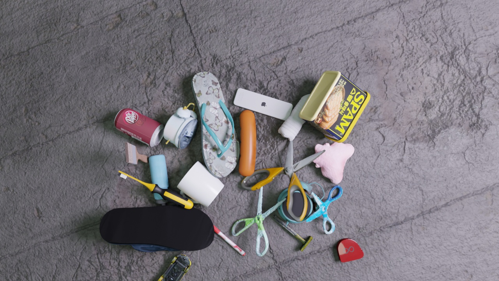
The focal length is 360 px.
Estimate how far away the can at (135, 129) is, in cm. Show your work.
Edges: (116, 114), (162, 138)
Real size across the line of sight: about 12.9 cm
Apparent size = sqrt((162 - 116)^2 + (138 - 114)^2) = 52 px
Distance from the camera = focal length * real size / apparent size = 360 * 12.9 / 52 = 89.3 cm
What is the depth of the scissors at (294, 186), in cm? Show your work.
Edges: (324, 150), (284, 210)
Real size across the line of sight: about 16.9 cm
Apparent size = sqrt((324 - 284)^2 + (210 - 150)^2) = 72 px
Distance from the camera = focal length * real size / apparent size = 360 * 16.9 / 72 = 84.5 cm
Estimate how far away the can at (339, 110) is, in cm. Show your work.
Edges: (350, 80), (319, 131)
Real size across the line of sight: about 13.7 cm
Apparent size = sqrt((350 - 319)^2 + (131 - 80)^2) = 60 px
Distance from the camera = focal length * real size / apparent size = 360 * 13.7 / 60 = 82.2 cm
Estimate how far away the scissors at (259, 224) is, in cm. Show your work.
Edges: (285, 197), (257, 255)
Real size across the line of sight: about 15.3 cm
Apparent size = sqrt((285 - 257)^2 + (255 - 197)^2) = 64 px
Distance from the camera = focal length * real size / apparent size = 360 * 15.3 / 64 = 86.1 cm
